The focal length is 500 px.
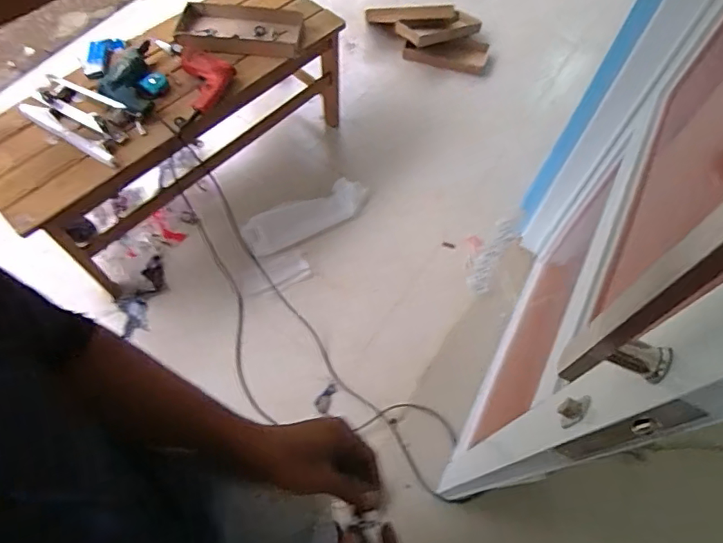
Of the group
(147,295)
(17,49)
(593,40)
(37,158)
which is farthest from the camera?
(17,49)

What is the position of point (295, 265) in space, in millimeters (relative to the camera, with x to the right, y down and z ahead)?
(-213, -19, 1617)

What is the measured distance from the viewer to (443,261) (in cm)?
165.2

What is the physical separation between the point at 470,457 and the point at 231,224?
1.023 meters

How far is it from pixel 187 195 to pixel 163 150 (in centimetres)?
33.0

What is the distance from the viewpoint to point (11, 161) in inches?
50.18

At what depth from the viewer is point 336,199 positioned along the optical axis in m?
1.710

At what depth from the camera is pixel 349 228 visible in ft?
5.583

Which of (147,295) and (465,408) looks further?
(147,295)

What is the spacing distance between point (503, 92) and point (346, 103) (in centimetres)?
65.0

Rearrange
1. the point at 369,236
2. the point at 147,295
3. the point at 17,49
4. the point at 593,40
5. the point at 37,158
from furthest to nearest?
the point at 17,49 → the point at 593,40 → the point at 369,236 → the point at 147,295 → the point at 37,158

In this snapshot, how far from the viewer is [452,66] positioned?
81.95 inches

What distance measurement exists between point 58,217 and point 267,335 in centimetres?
64.4

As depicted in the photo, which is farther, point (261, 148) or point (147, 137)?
point (261, 148)

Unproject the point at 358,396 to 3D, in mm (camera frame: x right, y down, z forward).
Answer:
(-7, 361, 1443)

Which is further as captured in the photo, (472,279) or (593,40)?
(593,40)

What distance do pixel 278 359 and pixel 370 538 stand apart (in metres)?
1.075

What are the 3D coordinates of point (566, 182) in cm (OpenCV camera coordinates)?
(57.7, -25.0, 139.2)

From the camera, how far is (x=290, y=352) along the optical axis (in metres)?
1.524

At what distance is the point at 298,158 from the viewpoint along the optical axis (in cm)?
183.9

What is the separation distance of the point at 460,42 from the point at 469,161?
572 millimetres

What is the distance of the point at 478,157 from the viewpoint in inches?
73.88

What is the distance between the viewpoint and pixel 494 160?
73.03 inches
